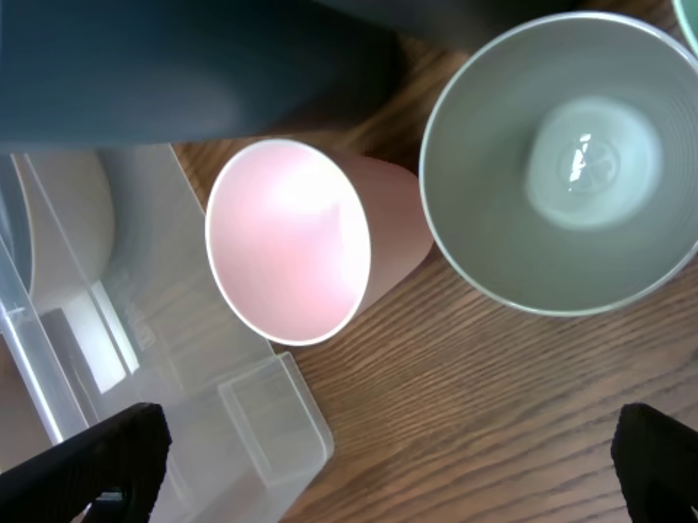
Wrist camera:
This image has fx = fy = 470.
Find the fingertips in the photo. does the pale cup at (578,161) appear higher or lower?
higher
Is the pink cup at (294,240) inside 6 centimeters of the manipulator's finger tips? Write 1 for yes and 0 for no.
0
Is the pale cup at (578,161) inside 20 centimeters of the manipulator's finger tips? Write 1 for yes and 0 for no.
1
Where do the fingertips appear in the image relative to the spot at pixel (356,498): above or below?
above
